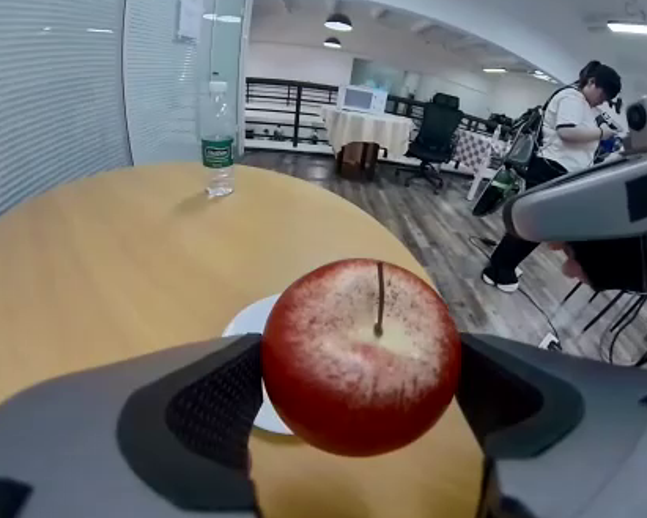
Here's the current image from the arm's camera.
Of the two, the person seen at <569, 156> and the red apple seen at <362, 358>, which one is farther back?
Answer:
That would be the person.
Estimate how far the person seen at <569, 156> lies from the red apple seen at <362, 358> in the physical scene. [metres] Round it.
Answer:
About 1.47 metres.
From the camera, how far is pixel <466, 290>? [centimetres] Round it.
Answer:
The depth is 134 centimetres.
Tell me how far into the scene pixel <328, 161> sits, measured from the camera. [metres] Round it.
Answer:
Maybe 2.95 metres.
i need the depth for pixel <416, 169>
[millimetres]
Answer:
About 2989 millimetres.
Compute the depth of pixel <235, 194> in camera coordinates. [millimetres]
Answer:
Looks like 500 millimetres.
